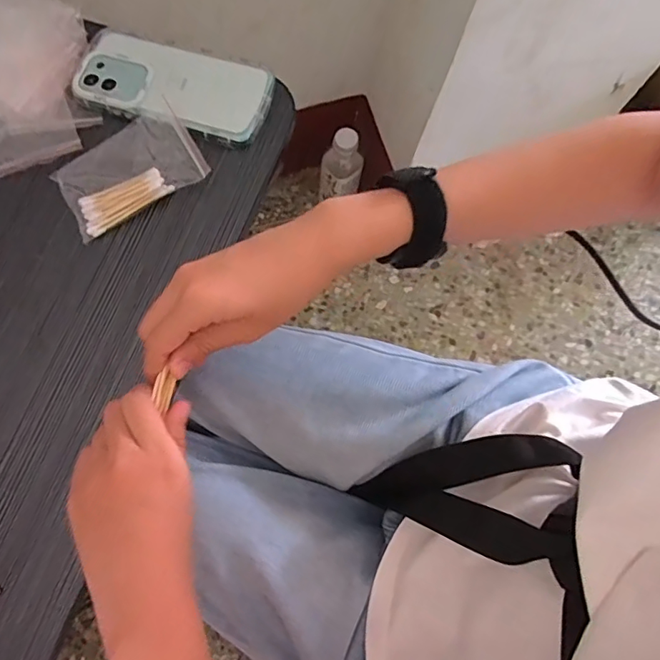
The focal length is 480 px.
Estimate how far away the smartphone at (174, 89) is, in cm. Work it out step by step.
Opposite edges: (80, 64), (267, 112)
Real span across the view ≈ 16.8 cm
Apparent span = √((267 - 80)² + (112 - 64)²) = 193 px
Distance = focal length × real span / apparent span = 480 × 16.8 / 193 = 41.8 cm
